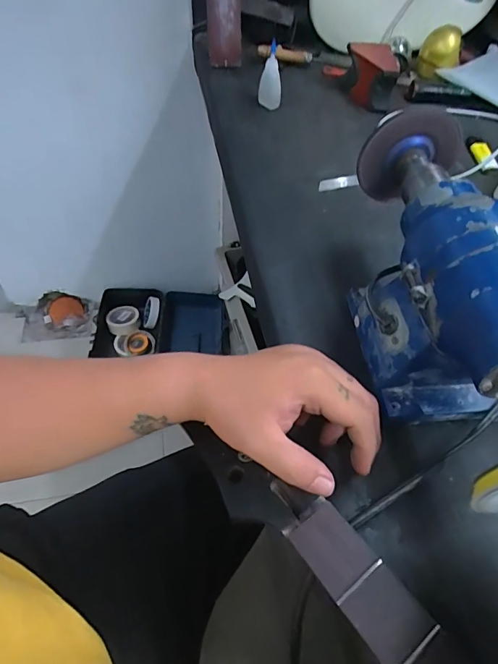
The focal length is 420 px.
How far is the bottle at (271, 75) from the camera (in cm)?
62.2
